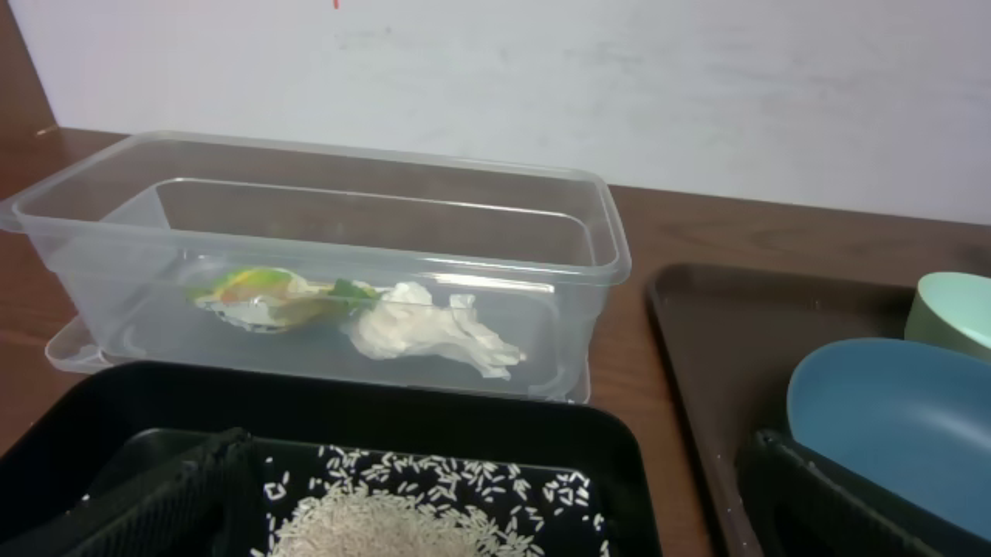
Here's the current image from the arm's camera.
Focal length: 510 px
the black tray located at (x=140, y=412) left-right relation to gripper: Left.
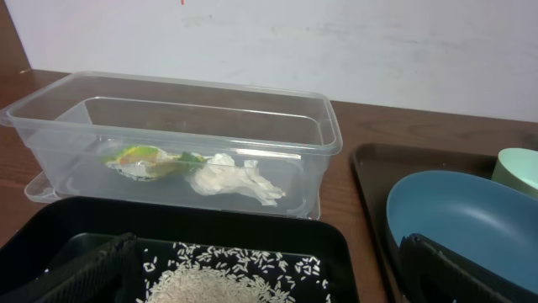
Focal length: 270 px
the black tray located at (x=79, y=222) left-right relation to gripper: Left.
